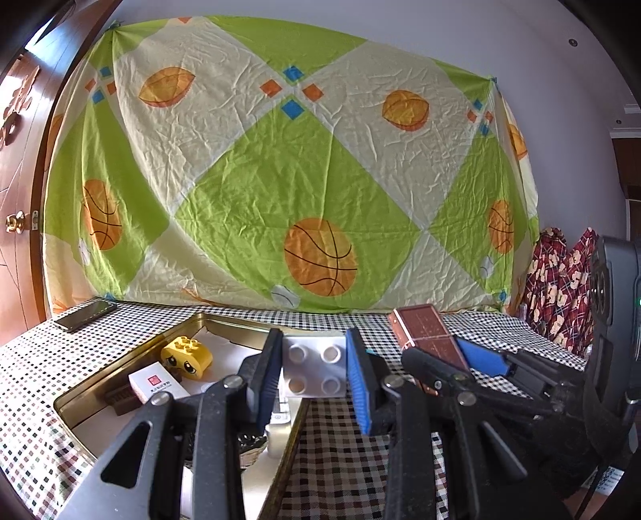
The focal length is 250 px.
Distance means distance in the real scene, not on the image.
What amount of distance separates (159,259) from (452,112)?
82.6 centimetres

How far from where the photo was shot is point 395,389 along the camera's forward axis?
0.07 metres

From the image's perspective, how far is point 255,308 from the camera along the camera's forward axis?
21.04 inches

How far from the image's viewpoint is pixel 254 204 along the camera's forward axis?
45.4 centimetres

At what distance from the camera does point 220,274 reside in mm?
493

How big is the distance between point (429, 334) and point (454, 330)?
0.41 m

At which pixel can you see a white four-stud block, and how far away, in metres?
[314, 362], 0.111 metres

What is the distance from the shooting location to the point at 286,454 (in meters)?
0.13

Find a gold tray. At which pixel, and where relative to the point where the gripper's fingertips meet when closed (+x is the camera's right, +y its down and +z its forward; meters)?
(120, 369), offset (-0.207, 0.069, 0.056)

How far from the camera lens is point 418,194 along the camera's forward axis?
0.51 metres

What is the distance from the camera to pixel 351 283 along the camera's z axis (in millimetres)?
519

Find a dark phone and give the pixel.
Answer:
(86, 314)

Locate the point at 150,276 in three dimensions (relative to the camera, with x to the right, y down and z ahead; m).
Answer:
(-0.356, 0.006, 0.452)

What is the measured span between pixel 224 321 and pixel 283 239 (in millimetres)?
201

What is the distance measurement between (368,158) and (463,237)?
31.9 centimetres

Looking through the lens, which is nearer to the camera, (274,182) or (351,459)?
(351,459)

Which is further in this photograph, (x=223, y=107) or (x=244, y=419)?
(x=223, y=107)

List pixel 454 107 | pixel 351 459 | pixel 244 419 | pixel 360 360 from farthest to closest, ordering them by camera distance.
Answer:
pixel 454 107
pixel 351 459
pixel 360 360
pixel 244 419

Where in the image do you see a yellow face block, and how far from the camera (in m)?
[186,355], 0.247 m

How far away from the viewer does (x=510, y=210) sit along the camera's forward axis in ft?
1.81

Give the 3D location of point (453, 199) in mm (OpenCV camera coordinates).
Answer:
(353, -187, 524)

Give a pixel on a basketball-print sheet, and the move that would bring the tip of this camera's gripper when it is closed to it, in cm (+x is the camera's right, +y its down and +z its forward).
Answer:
(299,179), offset (-2.6, -22.0, 32.7)
